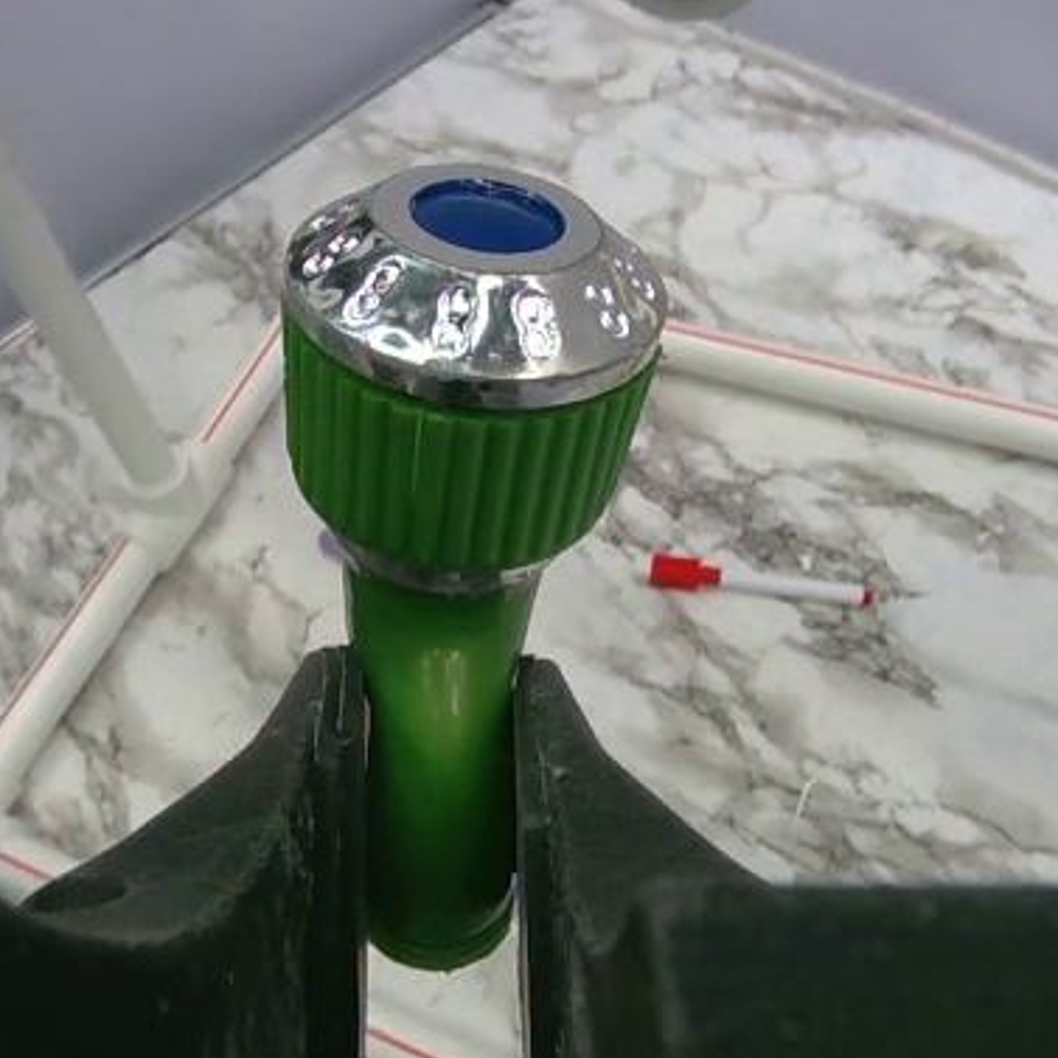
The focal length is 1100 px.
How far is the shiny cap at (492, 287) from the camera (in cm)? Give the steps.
True span ≈ 3.6 cm
Endpoints: (288, 269), (666, 303)
Span in pixels = √((666 − 288)² + (303 − 269)²) = 380 px
Distance from the camera = focal length × true span ÷ span in pixels = 1100 × 3.6 ÷ 380 = 10.4 cm
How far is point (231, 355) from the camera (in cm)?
66.3
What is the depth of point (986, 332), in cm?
60.3
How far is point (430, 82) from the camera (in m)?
0.788
